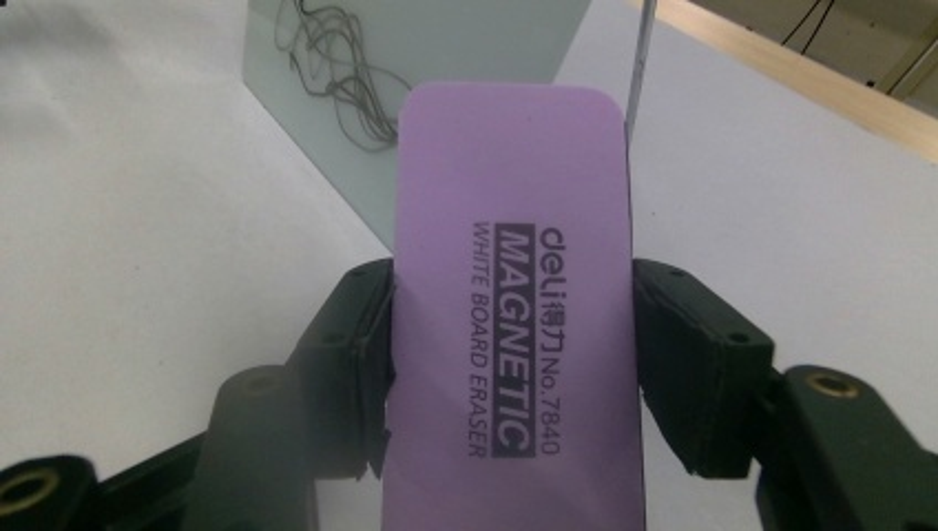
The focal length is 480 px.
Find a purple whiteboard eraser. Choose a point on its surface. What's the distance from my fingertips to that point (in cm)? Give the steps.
Where the fingertips would meet: at (506, 293), depth ≈ 11.2 cm
Purple whiteboard eraser: at (516, 445), depth ≈ 7.7 cm
Ahead = object depth − fingertip depth = 7.7 − 11.2 = -3.5 cm
Right of the fingertips ≈ -0.1 cm
Down from the fingertips ≈ 2.3 cm
Straight-line distance = √(ahead² + right² + down²) = √((-3.5)² + (-0.1)² + 2.3²) = 4.2 cm
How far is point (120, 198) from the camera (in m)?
0.240
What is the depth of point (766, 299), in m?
0.225
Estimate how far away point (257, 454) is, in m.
0.052
